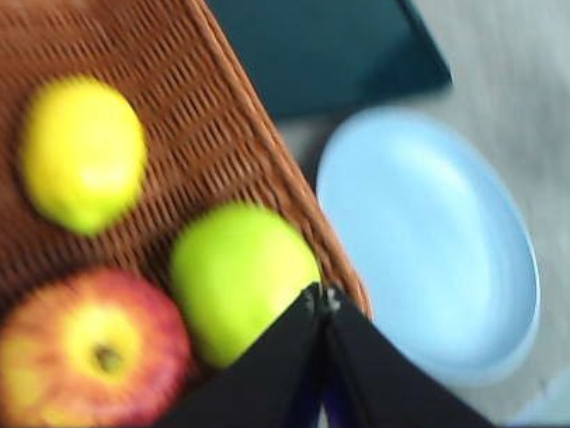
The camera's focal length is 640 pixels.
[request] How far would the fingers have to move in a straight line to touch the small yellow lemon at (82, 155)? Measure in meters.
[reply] Looks like 0.194 m.
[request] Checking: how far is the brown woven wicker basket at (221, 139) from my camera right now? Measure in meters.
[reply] Approximately 0.364 m.
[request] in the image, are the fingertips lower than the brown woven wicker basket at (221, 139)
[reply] Yes.
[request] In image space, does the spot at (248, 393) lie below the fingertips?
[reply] Yes.
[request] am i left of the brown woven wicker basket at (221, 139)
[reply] no
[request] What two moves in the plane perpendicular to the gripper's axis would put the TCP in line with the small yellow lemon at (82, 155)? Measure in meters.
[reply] Shift 0.109 m left and 0.020 m down.
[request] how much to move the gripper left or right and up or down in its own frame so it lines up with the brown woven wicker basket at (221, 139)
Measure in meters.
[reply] Move 0.058 m left and 0.036 m down.
